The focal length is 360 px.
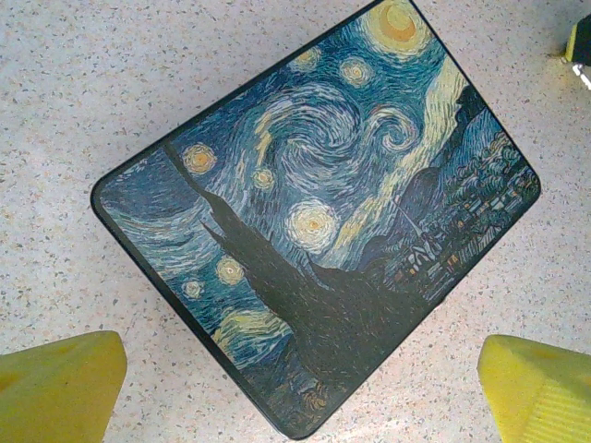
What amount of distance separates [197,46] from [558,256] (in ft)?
1.296

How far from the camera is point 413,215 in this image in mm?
226

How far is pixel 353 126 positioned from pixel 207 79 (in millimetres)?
138

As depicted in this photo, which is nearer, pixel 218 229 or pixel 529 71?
pixel 218 229

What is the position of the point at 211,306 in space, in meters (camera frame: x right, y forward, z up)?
(-0.044, 0.189, -0.045)

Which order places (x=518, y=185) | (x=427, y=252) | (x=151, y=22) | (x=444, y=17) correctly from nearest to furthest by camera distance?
(x=427, y=252) < (x=518, y=185) < (x=151, y=22) < (x=444, y=17)

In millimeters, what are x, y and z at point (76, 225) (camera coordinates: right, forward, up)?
(-156, 254, -3)

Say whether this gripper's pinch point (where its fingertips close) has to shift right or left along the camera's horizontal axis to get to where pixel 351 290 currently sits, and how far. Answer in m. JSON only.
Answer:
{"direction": "right", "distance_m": 0.031}

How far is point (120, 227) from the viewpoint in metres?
0.182

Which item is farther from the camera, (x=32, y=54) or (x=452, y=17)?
(x=452, y=17)

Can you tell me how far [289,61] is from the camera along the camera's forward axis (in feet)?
0.709

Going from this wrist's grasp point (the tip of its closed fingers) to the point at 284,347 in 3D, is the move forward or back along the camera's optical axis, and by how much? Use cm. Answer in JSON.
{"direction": "forward", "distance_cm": 10.4}

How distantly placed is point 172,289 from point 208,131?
0.087 meters

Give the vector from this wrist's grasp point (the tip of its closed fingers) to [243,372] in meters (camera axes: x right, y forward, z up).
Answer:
(-0.029, 0.097, -0.046)

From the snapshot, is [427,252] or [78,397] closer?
[78,397]

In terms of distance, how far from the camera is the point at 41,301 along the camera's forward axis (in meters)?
0.244

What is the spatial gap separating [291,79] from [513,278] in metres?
0.285

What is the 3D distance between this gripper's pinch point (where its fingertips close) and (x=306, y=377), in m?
0.117

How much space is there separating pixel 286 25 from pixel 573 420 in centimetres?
32.8

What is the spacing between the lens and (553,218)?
36.3 centimetres

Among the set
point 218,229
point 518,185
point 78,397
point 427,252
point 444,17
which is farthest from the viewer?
point 444,17

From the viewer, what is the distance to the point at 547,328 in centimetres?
34.7

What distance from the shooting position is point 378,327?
21.1 centimetres

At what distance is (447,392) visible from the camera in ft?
1.026

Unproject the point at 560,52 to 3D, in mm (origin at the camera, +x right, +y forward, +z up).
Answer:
(291, 391, 186)

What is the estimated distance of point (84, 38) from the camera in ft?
0.881

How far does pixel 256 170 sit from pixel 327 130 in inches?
1.99
